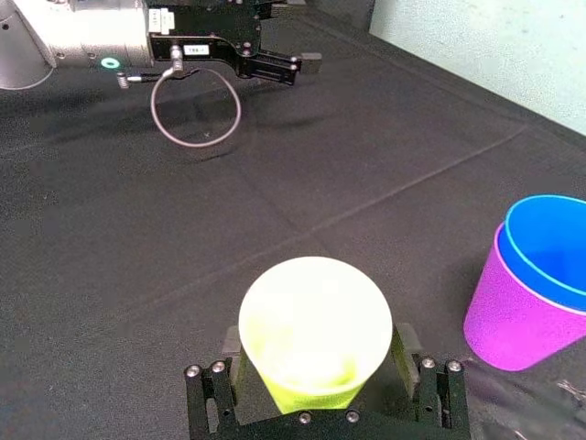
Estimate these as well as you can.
Query: How far off is the yellow-green cup at [314, 316] from whoever took this picture?
(A) 25.5 cm
(B) 12.9 cm
(C) 18.1 cm
Result: (C) 18.1 cm
Query: Compute the depth of point [275, 251] in camera coordinates.
(A) 15.0 cm
(B) 28.3 cm
Result: (B) 28.3 cm
Query: Which is nearest the camera out of point [463, 222] and point [434, 115]?
(A) point [463, 222]
(B) point [434, 115]
Result: (A) point [463, 222]
Query: How much distance separates the camera from point [394, 300]?
(A) 5.5 cm
(B) 54.1 cm
(C) 25.2 cm
(D) 11.8 cm
Result: (C) 25.2 cm
Query: I want to know how far point [285, 299] is from point [421, 293].
(A) 12.5 cm
(B) 25.1 cm
(C) 6.2 cm
Result: (A) 12.5 cm
Query: Which has more distance from the camera: point [421, 293] or point [285, 299]?
(A) point [285, 299]
(B) point [421, 293]
Result: (B) point [421, 293]
Query: From the camera, how far is point [118, 52]?
(A) 15.1 cm
(B) 7.6 cm
(C) 30.1 cm
Result: (C) 30.1 cm
